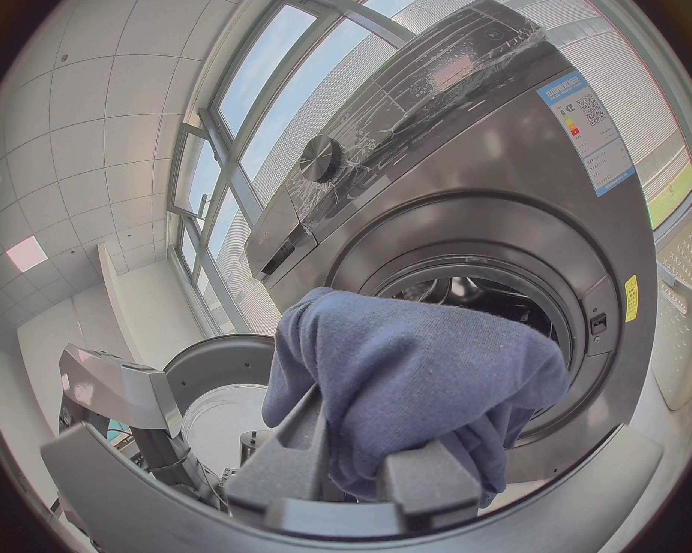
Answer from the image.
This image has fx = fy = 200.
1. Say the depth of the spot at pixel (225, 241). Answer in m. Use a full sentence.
Seen from the camera, the spot at pixel (225, 241) lies at a depth of 1.965 m.
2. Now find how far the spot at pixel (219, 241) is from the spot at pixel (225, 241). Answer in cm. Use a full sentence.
The spot at pixel (219, 241) lies at a distance from the spot at pixel (225, 241) of about 17.0 cm.
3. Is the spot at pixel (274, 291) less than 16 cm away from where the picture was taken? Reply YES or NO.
NO
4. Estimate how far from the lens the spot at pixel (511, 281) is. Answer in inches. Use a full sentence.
The spot at pixel (511, 281) sits 6.3 in from the camera.
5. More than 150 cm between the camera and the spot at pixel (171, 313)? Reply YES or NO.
YES
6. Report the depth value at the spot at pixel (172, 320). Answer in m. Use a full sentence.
Along the camera's viewing axis, the spot at pixel (172, 320) is 2.558 m out.
